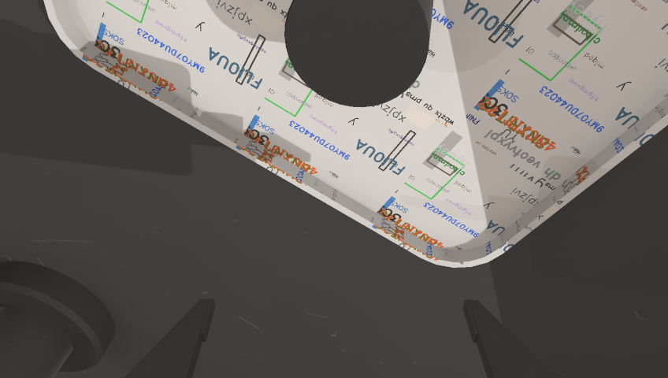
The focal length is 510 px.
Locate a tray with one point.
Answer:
(425,151)

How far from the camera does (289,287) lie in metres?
0.28

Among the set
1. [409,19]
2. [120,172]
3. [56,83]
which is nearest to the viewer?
[409,19]

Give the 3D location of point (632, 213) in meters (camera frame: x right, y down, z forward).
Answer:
(0.124, 0.010, 0.214)

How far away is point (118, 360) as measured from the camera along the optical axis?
36.8 cm

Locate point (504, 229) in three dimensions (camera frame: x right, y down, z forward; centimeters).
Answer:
(7.6, 1.8, 22.7)

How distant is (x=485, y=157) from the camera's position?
0.678 feet

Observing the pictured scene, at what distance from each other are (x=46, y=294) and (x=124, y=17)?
0.19m

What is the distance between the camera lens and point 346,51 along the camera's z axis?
147 mm

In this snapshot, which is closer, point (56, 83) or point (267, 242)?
point (56, 83)

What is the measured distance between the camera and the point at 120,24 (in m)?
0.20

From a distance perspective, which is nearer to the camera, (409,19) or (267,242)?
(409,19)

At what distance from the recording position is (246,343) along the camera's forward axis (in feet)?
1.07

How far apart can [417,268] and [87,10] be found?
18.5 centimetres

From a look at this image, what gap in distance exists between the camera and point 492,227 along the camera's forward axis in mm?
228

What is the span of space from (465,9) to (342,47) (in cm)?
5.4

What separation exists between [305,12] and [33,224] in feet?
0.76

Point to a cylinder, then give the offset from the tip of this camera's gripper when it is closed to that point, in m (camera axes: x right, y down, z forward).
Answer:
[358, 47], offset (0.005, -0.077, -0.017)

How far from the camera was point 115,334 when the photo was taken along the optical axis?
0.35m
